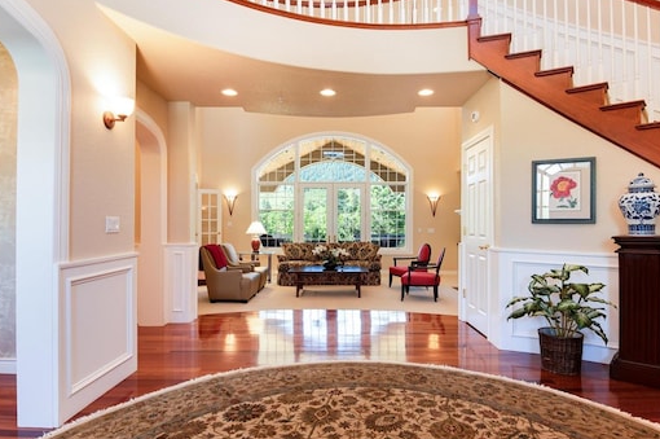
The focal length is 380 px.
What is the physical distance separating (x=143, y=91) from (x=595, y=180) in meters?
4.54

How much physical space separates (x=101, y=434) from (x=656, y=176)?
14.2 feet

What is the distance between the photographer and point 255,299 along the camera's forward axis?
624 centimetres

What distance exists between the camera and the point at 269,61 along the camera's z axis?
11.5 feet

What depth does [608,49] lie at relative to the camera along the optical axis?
3.44m

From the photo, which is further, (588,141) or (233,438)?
(588,141)

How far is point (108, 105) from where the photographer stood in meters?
2.79

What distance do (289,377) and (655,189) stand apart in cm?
328

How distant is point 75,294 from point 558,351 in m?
3.57

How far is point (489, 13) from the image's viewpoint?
3764mm

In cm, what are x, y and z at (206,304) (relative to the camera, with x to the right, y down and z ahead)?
(-191, 132, 585)

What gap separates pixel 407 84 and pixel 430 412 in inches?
124

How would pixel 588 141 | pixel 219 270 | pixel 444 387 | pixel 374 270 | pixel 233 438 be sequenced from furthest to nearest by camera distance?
pixel 374 270 → pixel 219 270 → pixel 588 141 → pixel 444 387 → pixel 233 438

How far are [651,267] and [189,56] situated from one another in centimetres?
416

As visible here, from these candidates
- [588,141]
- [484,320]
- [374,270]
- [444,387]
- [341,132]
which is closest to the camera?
[444,387]

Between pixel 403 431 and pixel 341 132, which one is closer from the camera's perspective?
pixel 403 431

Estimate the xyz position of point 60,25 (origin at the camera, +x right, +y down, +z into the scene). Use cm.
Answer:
(-167, -120, 236)

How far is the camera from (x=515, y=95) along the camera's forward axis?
3.60 m

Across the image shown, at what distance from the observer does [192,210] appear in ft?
15.8

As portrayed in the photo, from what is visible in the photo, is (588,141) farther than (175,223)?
No

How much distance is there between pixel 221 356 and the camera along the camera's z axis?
3463 mm

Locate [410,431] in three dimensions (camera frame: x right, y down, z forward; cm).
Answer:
(46, 120, 214)

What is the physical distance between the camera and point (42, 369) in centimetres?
225
